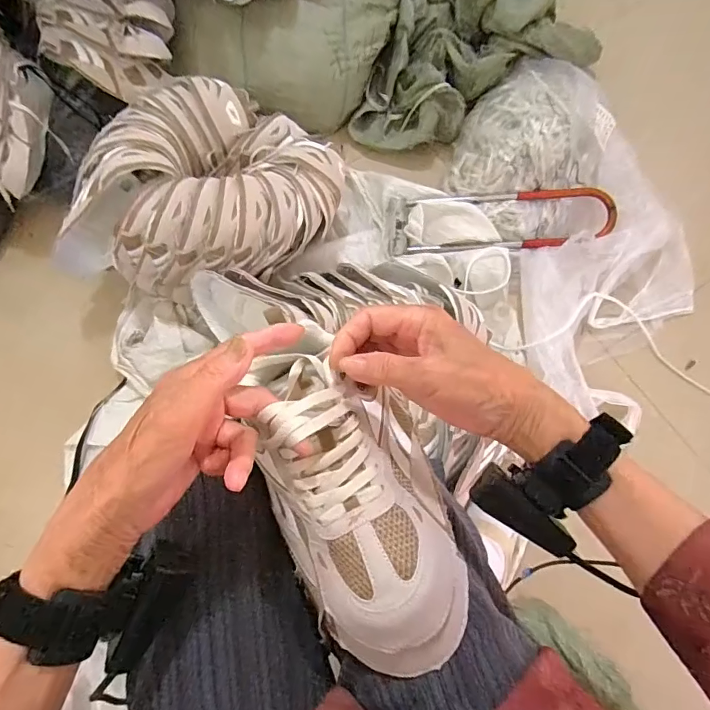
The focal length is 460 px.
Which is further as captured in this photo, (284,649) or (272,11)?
(272,11)

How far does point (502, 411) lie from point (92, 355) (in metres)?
0.787

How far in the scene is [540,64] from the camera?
839 millimetres

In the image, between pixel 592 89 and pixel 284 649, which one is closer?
pixel 284 649

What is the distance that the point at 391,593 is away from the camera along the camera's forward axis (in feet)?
0.941

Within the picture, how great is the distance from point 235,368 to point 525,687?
0.945ft

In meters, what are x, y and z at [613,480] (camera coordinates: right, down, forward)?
(0.150, 0.073, 0.264)

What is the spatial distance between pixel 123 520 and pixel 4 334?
2.591 ft

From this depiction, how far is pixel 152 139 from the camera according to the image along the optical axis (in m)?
0.749

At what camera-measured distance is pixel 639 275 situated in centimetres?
79.1

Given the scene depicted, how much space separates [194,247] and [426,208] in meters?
0.405

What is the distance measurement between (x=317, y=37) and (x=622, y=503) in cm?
88.6

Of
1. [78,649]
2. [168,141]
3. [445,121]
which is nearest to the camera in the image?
[78,649]

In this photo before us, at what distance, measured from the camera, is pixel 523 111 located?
2.652 feet

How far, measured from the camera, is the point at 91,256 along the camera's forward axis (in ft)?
2.702

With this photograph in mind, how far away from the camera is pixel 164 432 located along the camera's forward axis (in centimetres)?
24.0

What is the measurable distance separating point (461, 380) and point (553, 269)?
21.10 inches

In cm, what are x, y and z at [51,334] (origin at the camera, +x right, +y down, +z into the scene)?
(-55.4, -3.8, 83.4)

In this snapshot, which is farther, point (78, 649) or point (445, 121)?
point (445, 121)

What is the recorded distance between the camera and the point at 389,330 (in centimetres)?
32.5

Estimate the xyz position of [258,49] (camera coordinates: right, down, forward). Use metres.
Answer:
(-0.172, -0.543, 0.811)

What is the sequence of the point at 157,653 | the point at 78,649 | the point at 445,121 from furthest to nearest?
the point at 445,121 > the point at 157,653 > the point at 78,649

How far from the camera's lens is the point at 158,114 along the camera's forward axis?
762 millimetres
